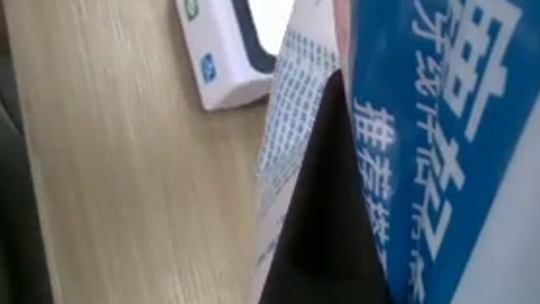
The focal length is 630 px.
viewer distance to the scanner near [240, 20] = 40.8 cm
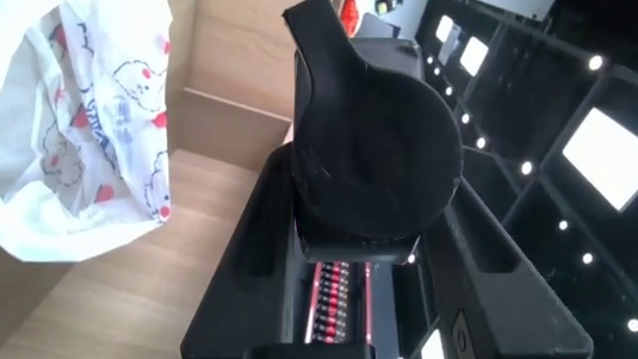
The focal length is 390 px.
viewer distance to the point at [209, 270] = 63.0 cm
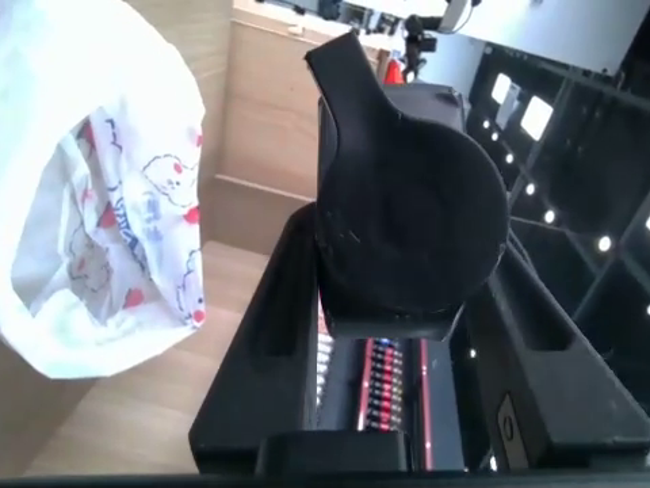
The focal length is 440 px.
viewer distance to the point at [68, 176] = 41.8 cm
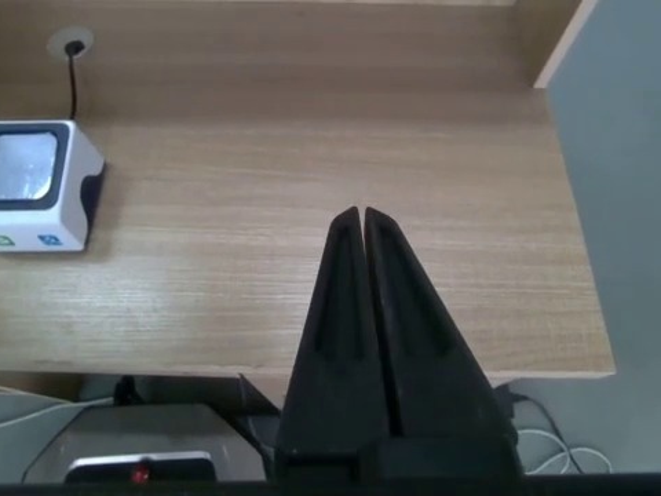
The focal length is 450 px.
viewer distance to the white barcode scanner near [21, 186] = 40.4 cm
